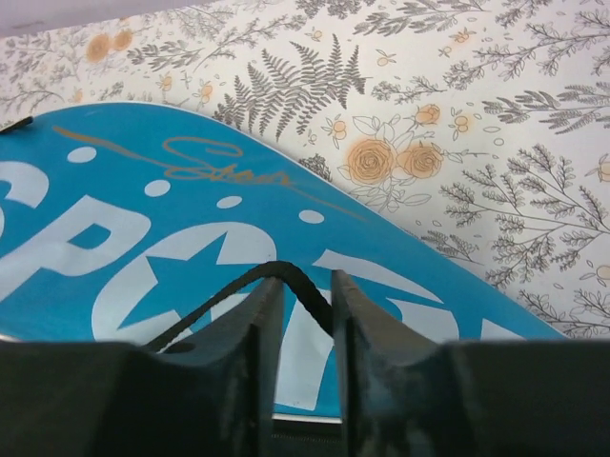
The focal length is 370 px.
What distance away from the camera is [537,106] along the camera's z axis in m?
0.267

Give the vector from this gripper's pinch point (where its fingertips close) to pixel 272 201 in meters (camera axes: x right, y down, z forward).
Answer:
(-0.025, -0.043, 0.129)

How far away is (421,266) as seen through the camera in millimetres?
237

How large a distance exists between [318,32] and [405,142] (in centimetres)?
14.3

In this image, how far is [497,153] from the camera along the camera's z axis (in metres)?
0.271

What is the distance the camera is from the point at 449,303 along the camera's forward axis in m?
0.217

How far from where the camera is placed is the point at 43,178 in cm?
29.5

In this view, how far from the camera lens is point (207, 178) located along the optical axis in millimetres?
297

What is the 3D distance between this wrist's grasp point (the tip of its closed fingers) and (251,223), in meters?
0.127

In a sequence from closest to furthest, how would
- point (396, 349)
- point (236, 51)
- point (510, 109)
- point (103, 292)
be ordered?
point (396, 349), point (103, 292), point (510, 109), point (236, 51)

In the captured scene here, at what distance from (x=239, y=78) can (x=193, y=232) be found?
0.625 feet

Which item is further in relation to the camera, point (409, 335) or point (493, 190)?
point (493, 190)

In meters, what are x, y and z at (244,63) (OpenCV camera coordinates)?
(-0.064, -0.170, 0.372)

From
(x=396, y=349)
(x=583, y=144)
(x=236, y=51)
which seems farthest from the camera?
(x=236, y=51)

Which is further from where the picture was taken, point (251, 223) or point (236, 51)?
point (236, 51)

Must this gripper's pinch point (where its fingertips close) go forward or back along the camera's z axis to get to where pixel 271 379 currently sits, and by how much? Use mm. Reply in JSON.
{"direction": "back", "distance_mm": 37}

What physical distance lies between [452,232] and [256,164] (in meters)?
0.162

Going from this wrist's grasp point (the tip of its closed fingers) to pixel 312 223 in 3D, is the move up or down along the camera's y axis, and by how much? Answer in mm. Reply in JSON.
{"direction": "up", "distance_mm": 26}

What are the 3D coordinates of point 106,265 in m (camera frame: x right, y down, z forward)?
(-0.129, 0.021, 0.237)

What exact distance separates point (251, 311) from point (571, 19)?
0.323 m

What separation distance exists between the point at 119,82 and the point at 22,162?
0.173 metres

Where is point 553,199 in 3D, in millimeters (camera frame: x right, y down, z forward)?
(167, -23, 252)

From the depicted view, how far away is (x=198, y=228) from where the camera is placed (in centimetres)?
26.1

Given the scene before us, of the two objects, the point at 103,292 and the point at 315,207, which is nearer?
the point at 103,292

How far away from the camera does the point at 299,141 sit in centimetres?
33.2

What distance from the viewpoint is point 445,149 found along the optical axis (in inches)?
11.22
